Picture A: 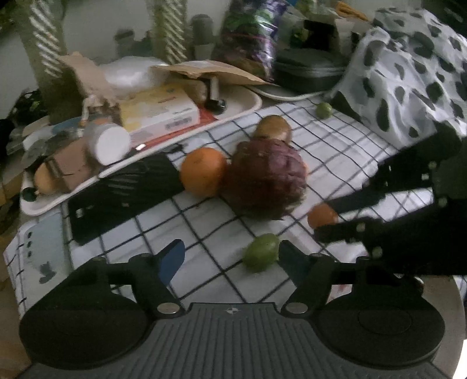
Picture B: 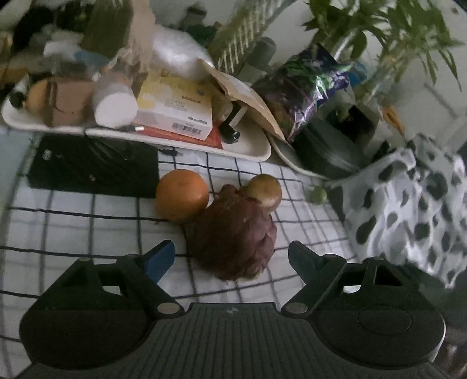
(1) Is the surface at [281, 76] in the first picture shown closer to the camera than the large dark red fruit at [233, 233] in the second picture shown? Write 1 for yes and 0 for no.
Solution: 0
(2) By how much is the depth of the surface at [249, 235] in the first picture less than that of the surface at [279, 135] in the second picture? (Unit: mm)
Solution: 129 millimetres
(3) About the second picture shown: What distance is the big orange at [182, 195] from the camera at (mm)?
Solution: 186 millimetres
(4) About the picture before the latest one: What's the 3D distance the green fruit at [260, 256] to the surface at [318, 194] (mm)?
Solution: 114 millimetres
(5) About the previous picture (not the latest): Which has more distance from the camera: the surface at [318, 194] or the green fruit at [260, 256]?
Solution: the surface at [318, 194]
